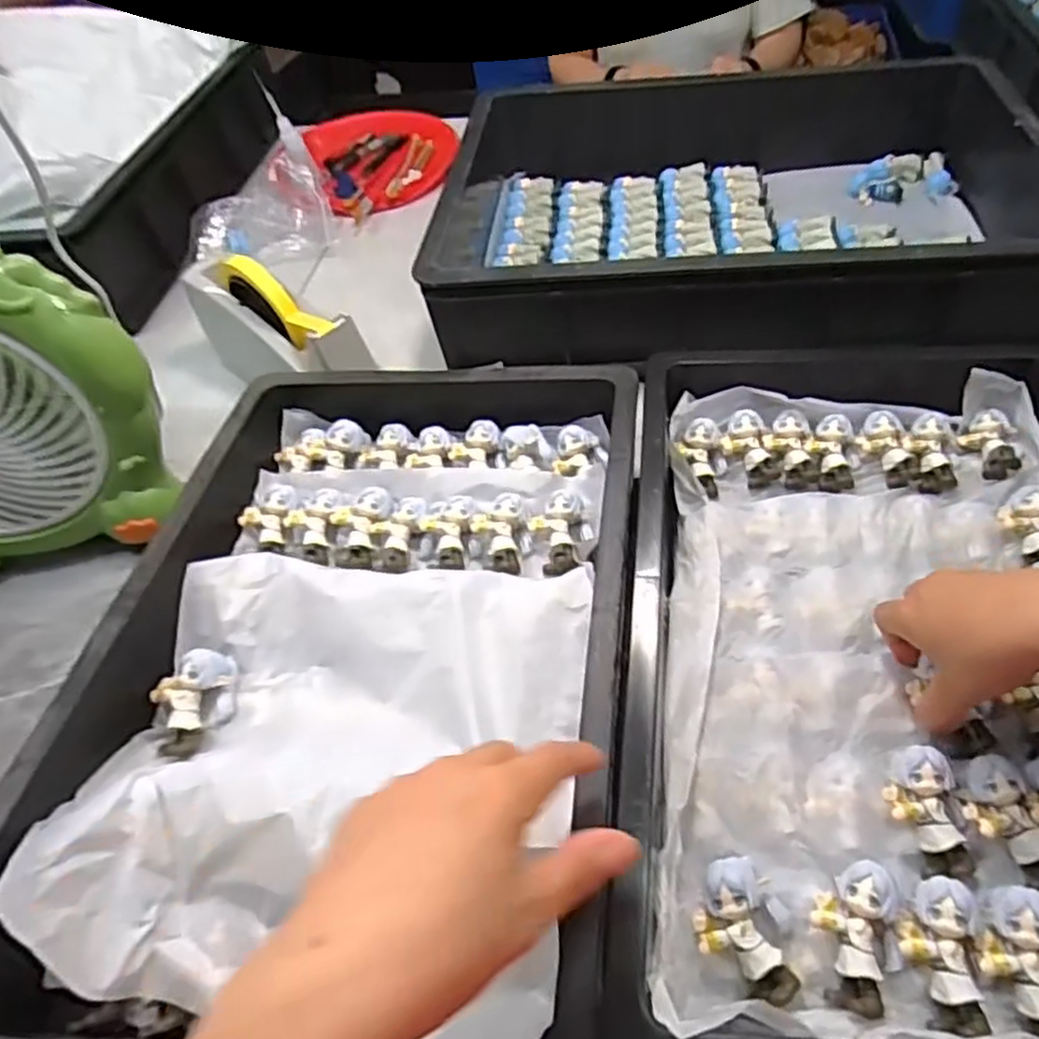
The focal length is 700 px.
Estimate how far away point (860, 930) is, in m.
0.326
